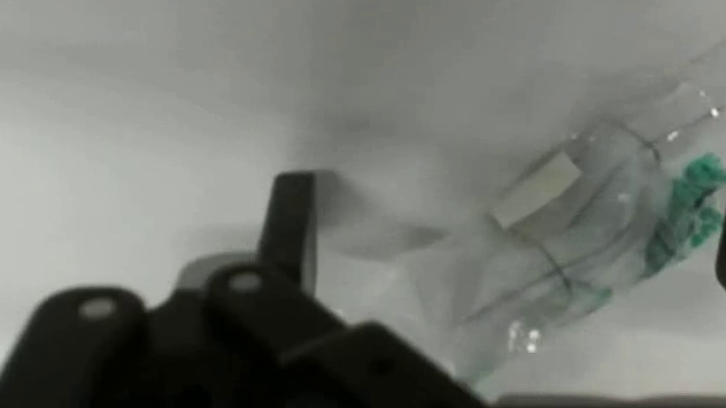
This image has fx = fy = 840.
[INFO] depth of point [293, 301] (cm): 11.3
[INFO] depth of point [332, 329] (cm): 10.6
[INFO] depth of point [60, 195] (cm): 14.6
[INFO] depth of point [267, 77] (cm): 14.8
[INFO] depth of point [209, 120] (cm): 14.8
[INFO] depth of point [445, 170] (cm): 16.6
